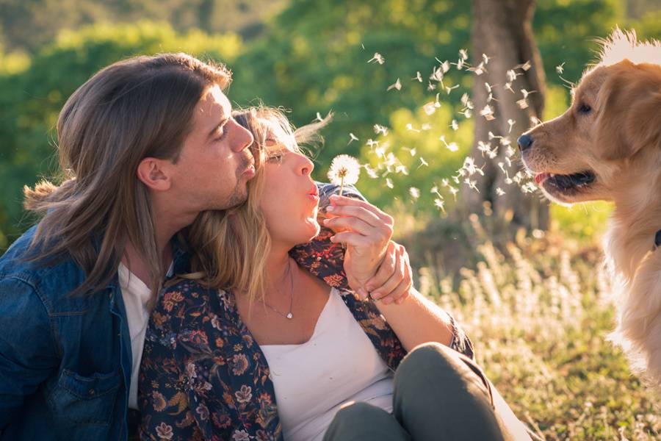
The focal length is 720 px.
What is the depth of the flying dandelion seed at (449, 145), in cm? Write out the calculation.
Opposite edges: (439, 138), (458, 149)
True size ≈ 10.3 cm
Apparent size = √((458 - 439)² + (149 - 138)²) = 22 px
Depth = focal length × true size / apparent size = 720 × 10.3 / 22 = 337.1 cm
